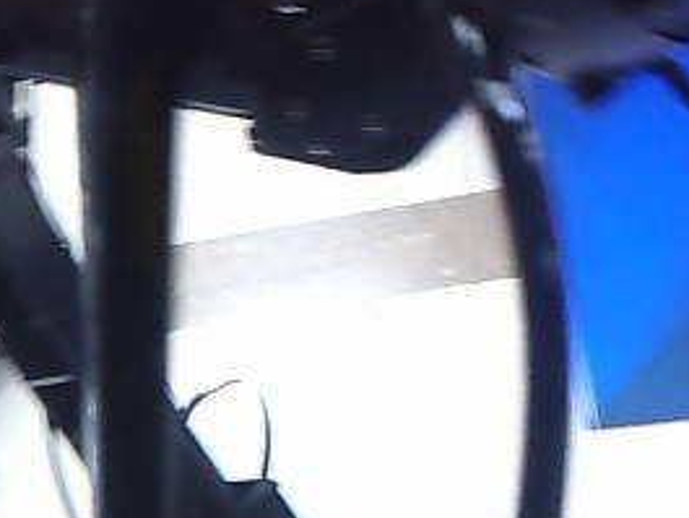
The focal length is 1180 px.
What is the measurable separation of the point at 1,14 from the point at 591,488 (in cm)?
45.9

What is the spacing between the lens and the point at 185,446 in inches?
20.89

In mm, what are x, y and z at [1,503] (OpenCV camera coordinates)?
(-528, 374, 1836)

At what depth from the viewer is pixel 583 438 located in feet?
2.406

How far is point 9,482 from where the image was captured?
186.4cm

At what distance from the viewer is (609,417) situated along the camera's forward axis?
2.384ft

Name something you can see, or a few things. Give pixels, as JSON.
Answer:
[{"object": "blurred black stand", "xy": [128, 292]}]

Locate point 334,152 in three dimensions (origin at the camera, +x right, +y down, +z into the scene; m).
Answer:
(-0.002, -0.026, 0.294)

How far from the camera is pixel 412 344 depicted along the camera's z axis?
0.842 metres

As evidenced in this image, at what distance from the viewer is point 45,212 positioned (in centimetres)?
50.1

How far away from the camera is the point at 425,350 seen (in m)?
0.834

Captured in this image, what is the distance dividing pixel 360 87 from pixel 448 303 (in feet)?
1.963

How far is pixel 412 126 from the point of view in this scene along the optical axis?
0.921 ft
